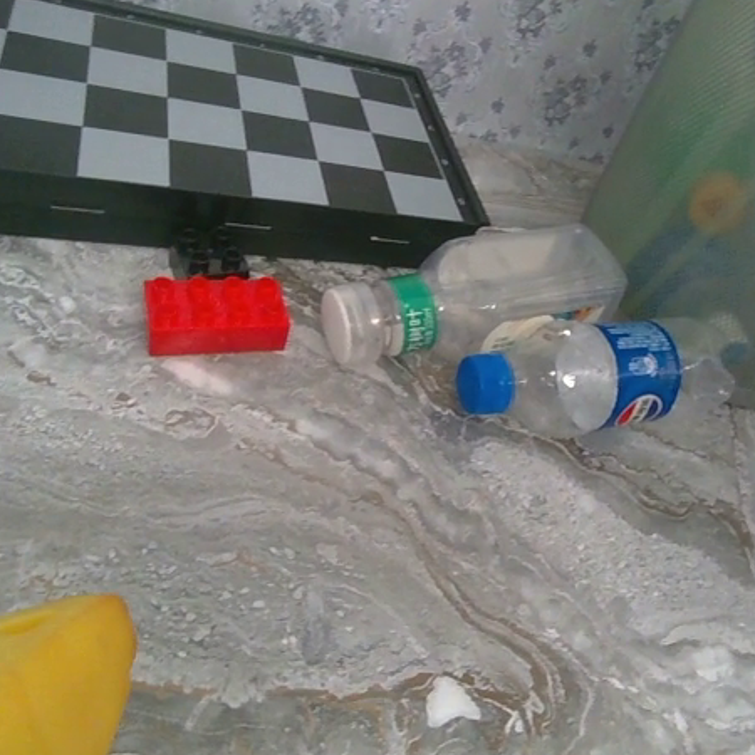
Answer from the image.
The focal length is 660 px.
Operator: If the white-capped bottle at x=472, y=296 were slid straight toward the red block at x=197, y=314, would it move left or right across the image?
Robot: left
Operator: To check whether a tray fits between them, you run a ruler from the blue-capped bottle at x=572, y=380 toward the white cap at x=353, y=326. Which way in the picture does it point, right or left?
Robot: left
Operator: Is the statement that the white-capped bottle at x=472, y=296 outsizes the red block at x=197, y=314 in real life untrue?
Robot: no
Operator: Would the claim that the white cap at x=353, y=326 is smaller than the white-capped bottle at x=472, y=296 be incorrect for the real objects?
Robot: no
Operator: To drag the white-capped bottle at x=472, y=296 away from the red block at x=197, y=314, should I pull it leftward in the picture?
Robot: no
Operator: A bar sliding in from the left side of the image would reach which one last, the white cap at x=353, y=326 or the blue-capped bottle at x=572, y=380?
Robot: the blue-capped bottle
